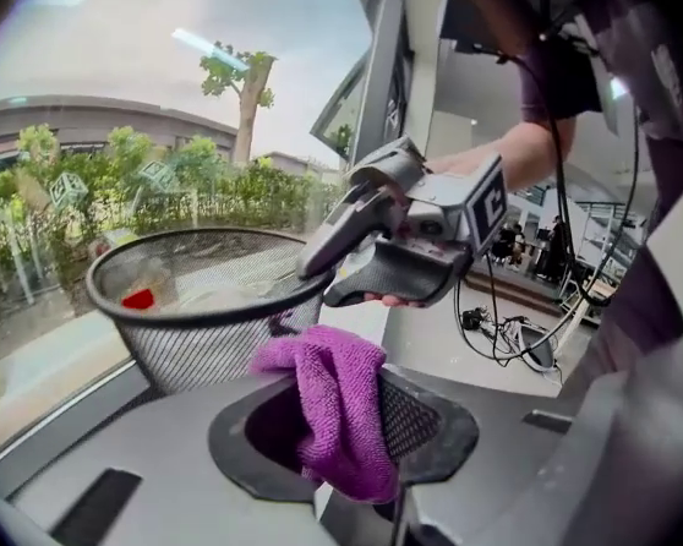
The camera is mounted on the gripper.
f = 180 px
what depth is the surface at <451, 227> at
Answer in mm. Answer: 115mm, roughly.
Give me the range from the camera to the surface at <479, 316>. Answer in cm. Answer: I'd estimate 117.6cm.
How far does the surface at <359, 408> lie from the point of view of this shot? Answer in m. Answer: Close to 0.079m.
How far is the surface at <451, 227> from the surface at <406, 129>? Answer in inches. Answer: It's about 71.5in.
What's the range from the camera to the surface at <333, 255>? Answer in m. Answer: About 0.146m.
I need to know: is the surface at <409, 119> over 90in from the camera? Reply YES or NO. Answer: NO.
